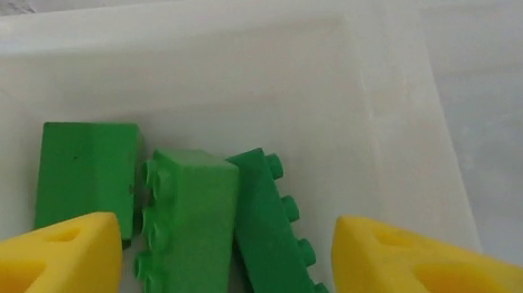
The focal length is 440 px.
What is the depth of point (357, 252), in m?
0.079
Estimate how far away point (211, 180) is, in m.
0.134
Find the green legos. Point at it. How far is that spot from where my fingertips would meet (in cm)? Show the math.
Where the fingertips would meet: pixel (228, 237), depth ≈ 9.5 cm
Green legos: pixel (192, 248), depth ≈ 13.4 cm
Forward = object depth − fingertip depth = 13.4 − 9.5 = 3.9 cm
Right of the fingertips ≈ -1.1 cm
Down from the fingertips ≈ 1.6 cm
Total distance = √(forward² + right² + down²) = √(3.9² + (-1.1)² + 1.6²) = 4.4 cm
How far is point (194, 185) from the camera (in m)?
0.133
